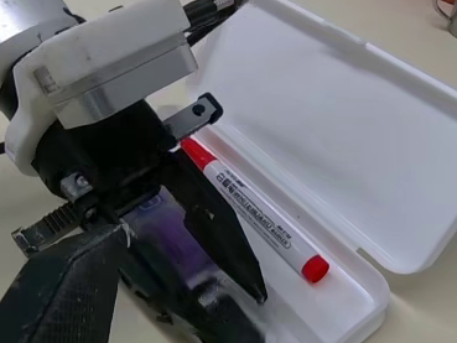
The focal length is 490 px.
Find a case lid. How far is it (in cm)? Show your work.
Location: (387, 154)
Edges: (294, 199), (384, 52)
Span in the image = √((384 - 294)² + (199 - 52)²) = 172 px
Physical span ≈ 9.1 cm
Depth = focal length · physical span / span in the image = 490 · 9.1 / 172 = 25.9 cm
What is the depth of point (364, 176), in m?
0.25
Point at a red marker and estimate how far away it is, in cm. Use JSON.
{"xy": [249, 203], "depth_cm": 27.4}
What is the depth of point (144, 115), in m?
0.19
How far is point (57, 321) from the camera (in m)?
0.07
